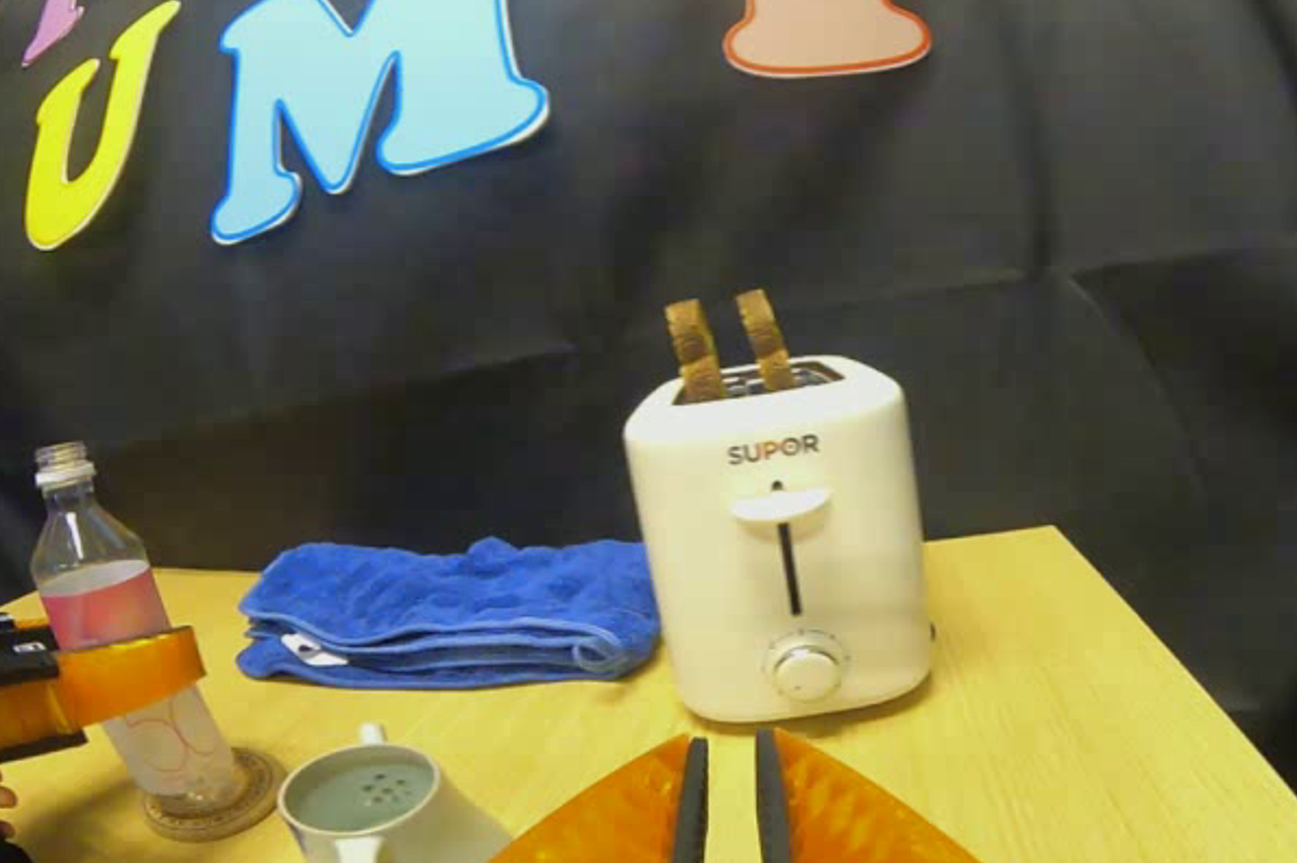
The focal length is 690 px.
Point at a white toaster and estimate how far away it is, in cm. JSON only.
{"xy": [772, 469], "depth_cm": 26.3}
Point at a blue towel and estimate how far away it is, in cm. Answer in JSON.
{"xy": [365, 615], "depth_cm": 41.9}
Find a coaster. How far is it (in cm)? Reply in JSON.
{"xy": [221, 822], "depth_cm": 21.0}
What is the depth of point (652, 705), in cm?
33.3
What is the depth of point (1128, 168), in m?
0.404
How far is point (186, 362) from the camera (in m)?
0.516
